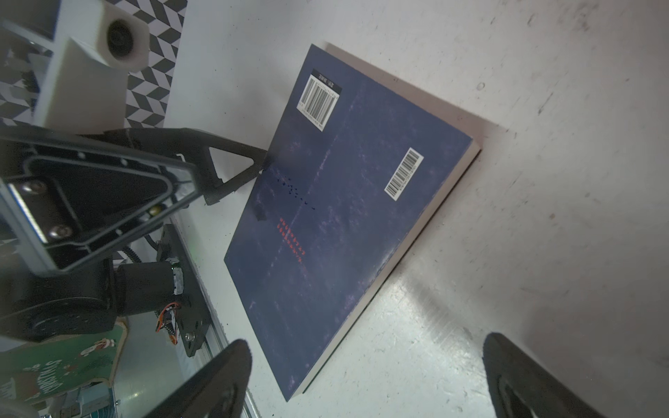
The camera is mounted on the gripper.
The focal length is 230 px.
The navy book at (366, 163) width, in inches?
8.2 inches
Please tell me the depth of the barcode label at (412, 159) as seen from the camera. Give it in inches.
4.9 inches
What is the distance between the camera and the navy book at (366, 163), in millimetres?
143 millimetres
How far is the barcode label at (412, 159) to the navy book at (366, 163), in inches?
1.2 inches
